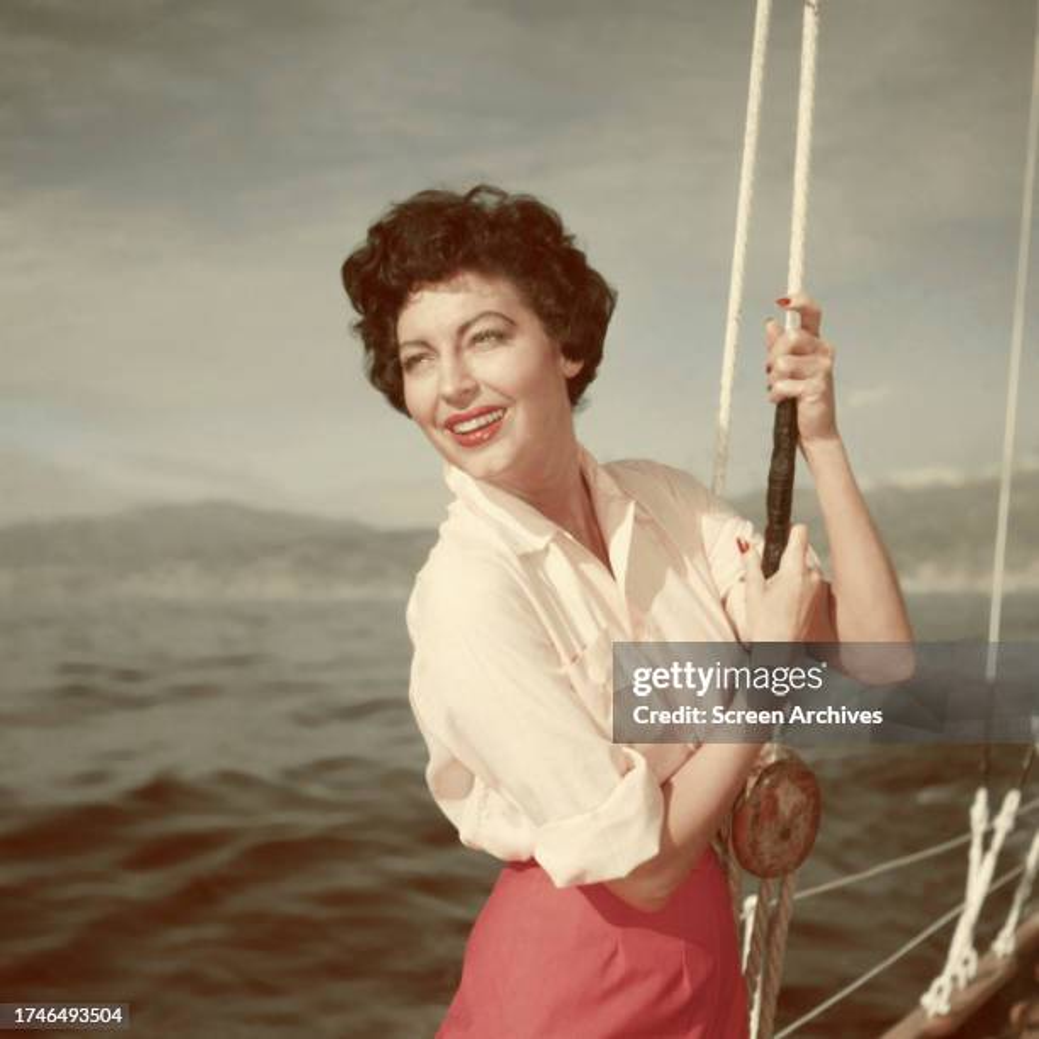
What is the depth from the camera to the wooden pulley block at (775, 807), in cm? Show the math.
Opposite edges: (780, 750), (780, 879)
Real span across the view ≈ 10.2 cm
Span in pixels = 879 - 750 = 129 px
Focal length ≈ 1160 px
Depth = focal length · real span / span in pixels = 1160 · 10.2 / 129 = 91.7 cm
